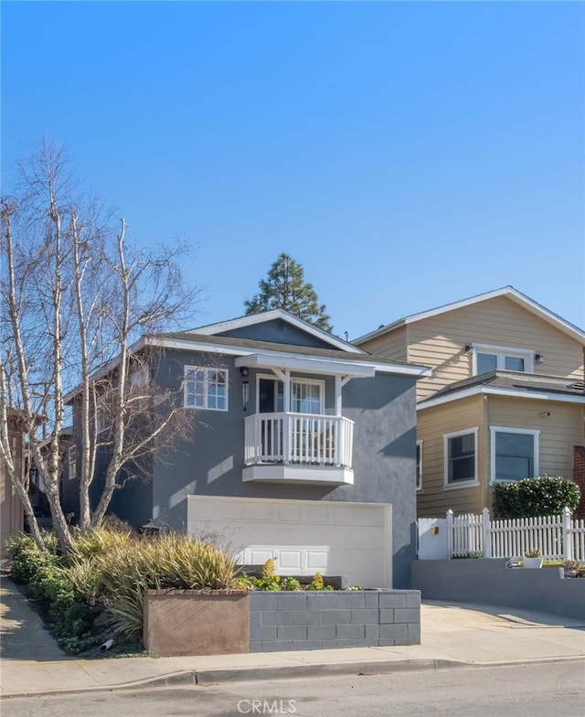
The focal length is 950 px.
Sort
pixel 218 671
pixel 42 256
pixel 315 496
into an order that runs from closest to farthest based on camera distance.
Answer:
pixel 218 671
pixel 42 256
pixel 315 496

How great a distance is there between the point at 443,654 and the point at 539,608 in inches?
200

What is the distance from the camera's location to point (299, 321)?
72.5 ft

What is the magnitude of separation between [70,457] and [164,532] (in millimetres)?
7032

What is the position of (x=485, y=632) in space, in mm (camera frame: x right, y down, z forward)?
(3146, 4455, 15438)

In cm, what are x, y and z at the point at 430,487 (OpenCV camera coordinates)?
(361, 337, 2475)

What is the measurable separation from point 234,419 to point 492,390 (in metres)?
6.56

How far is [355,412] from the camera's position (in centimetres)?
2162

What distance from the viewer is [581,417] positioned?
24.2 m

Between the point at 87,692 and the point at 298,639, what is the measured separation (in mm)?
3783

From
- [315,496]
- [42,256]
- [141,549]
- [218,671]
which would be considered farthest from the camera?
[315,496]

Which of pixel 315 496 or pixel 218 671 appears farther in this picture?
pixel 315 496

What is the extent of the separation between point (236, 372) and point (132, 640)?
8.46 metres

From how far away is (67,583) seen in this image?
47.3 feet

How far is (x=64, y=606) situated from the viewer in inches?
552

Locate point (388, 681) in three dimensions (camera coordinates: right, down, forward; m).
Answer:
(1.17, 3.96, 11.63)

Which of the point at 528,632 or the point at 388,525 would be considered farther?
the point at 388,525

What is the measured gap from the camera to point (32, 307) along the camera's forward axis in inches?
673

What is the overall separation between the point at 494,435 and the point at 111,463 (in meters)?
9.89

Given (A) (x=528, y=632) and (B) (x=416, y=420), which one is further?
(B) (x=416, y=420)

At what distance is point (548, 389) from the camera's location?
23.9 meters

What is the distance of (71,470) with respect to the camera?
23875mm

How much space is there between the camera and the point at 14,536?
1978 centimetres
